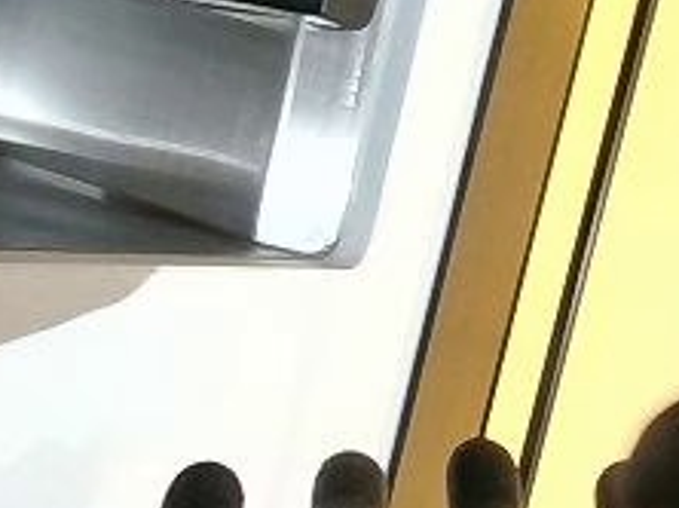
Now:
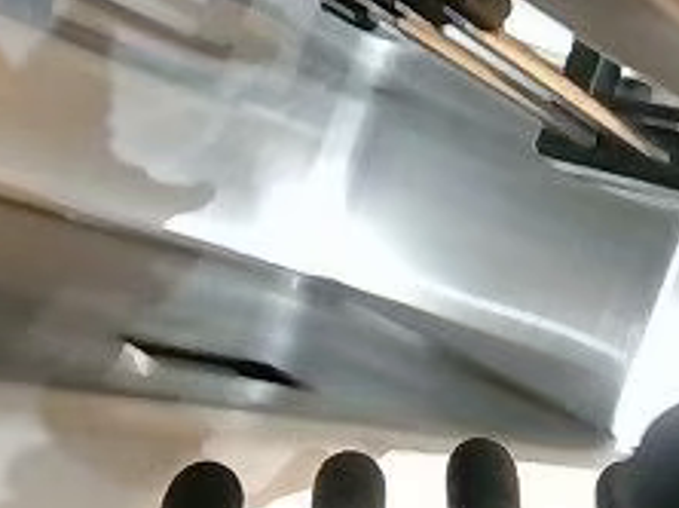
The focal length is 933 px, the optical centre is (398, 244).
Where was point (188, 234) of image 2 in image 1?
out of view
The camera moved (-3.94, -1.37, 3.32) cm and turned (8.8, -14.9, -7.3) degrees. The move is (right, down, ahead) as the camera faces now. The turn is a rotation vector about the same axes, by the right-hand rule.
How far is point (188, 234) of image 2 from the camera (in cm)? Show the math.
Same point in image 1: out of view, so can't triangulate
Depth by eye ≈ 40.2 cm
